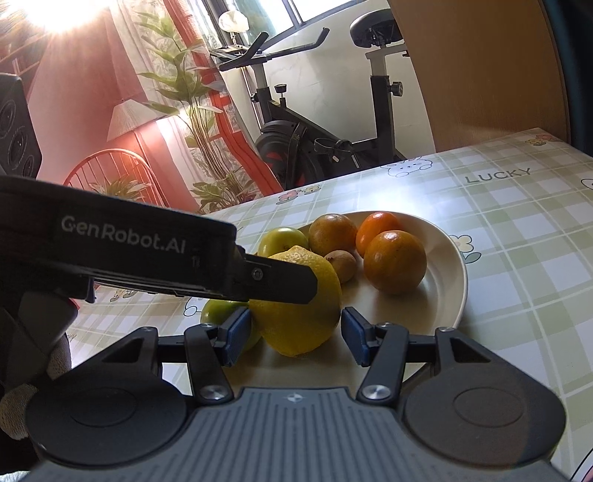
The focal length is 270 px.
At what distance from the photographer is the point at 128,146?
0.820 m

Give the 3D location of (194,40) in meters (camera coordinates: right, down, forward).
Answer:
(-0.434, -0.887, 0.908)

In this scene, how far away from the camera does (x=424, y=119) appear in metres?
1.055

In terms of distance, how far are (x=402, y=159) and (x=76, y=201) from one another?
1.048 meters

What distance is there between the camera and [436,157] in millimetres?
360

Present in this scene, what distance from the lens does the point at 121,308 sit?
33.9cm

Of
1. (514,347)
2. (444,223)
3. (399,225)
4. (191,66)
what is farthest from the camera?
(191,66)

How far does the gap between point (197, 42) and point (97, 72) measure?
46.3 centimetres

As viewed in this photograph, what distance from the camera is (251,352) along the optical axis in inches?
7.23

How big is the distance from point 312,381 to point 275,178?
119.0 cm

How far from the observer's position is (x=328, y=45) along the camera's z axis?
1.022 metres

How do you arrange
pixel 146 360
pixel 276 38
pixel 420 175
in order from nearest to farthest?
pixel 146 360, pixel 420 175, pixel 276 38

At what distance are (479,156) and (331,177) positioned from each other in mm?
922

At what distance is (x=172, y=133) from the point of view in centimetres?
95.1

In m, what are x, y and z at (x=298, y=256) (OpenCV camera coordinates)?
(0.002, 0.006, 0.140)

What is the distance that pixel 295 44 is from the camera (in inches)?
43.37

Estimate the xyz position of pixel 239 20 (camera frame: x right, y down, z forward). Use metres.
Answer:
(-0.322, -1.318, 1.208)

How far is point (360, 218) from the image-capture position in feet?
0.797

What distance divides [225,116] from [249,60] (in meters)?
0.287

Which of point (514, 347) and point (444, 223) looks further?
point (444, 223)

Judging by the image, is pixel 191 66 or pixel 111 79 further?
pixel 191 66

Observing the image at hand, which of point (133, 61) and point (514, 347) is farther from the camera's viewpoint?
point (133, 61)

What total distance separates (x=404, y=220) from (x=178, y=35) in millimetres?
1247
